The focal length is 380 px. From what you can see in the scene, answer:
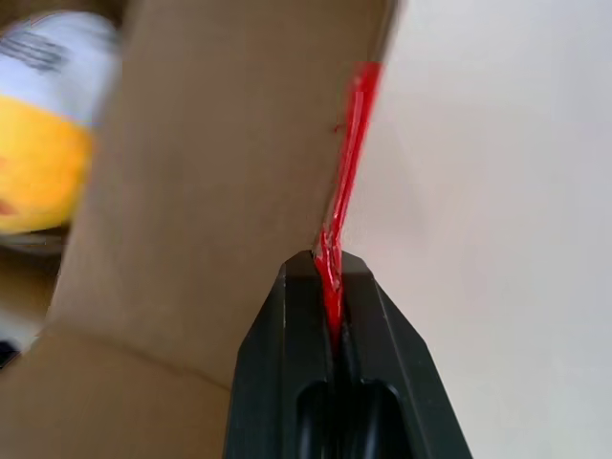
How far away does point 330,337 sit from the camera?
6.5cm

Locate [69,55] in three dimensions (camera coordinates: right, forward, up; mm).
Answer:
(-93, 152, 71)

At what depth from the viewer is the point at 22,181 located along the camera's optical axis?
0.147m

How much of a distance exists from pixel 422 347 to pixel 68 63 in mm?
169

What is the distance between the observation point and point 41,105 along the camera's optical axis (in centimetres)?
14.7

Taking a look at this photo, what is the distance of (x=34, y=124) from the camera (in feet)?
0.477

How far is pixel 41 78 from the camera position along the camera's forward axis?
148mm

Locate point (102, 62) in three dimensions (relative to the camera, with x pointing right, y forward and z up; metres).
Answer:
(-0.078, 0.149, 0.067)

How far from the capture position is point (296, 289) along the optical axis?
0.069 metres

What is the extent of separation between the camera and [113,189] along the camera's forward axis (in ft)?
0.477

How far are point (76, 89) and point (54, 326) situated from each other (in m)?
0.096

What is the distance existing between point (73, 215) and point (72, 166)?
20 millimetres

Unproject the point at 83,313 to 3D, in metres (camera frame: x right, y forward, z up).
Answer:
(-0.085, 0.149, -0.033)

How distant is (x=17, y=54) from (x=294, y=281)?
0.156 m

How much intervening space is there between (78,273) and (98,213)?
2.5cm

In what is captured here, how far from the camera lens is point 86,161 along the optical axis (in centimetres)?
14.8

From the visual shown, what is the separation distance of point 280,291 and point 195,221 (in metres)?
0.077

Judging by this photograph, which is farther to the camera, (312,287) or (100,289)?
(100,289)

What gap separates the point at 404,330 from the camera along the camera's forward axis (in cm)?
6.5

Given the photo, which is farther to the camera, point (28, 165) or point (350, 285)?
point (28, 165)
